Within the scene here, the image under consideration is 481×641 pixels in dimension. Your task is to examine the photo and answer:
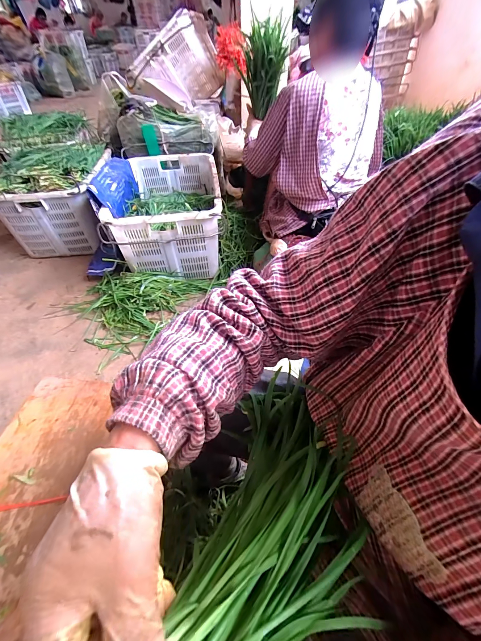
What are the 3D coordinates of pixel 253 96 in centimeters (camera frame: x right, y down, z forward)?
(5.6, -95.1, 117.3)

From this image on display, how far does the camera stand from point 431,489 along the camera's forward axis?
0.741ft

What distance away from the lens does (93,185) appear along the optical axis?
980 millimetres

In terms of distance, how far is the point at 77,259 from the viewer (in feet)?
4.258

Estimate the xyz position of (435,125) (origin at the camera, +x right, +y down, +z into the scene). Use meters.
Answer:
(0.968, -0.968, 1.370)

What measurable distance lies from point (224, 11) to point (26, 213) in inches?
71.67

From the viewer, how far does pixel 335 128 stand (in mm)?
826

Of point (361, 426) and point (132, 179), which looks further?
point (132, 179)

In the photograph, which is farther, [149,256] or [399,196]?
[149,256]

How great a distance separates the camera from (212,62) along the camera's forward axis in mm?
1428

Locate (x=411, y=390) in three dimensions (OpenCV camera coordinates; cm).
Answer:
(13.2, 5.4, 21.3)

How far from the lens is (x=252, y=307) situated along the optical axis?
0.931 ft

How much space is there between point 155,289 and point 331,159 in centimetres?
77.2

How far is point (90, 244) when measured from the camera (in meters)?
1.278

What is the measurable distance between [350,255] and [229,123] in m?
1.677

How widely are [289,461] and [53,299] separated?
3.815 feet

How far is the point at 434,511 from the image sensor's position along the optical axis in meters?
0.216

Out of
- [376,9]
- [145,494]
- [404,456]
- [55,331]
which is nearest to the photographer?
[145,494]

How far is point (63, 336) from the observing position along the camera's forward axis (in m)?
1.013

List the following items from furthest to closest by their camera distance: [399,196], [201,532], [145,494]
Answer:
[201,532], [399,196], [145,494]

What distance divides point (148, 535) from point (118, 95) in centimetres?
190.4

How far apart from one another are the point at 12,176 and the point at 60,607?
52.51 inches

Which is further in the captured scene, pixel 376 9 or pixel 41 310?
pixel 41 310
